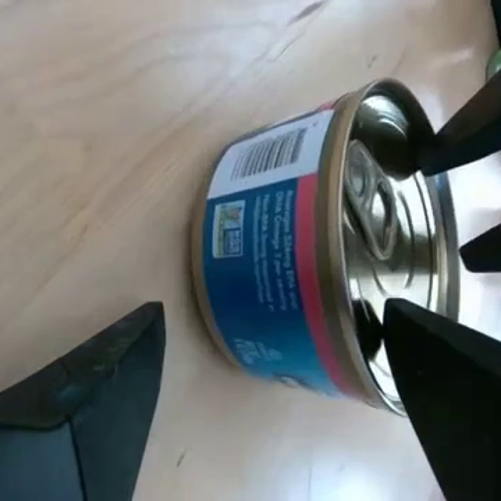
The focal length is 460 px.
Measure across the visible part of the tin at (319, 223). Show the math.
Physical size ≈ 7.0 cm
Opposite edges: (305, 114), (343, 396)
Size in the image = √((343 - 305)² + (396 - 114)²) = 285 px
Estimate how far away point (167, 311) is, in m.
0.12
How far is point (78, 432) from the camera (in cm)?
6.4
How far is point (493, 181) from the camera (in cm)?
36.3
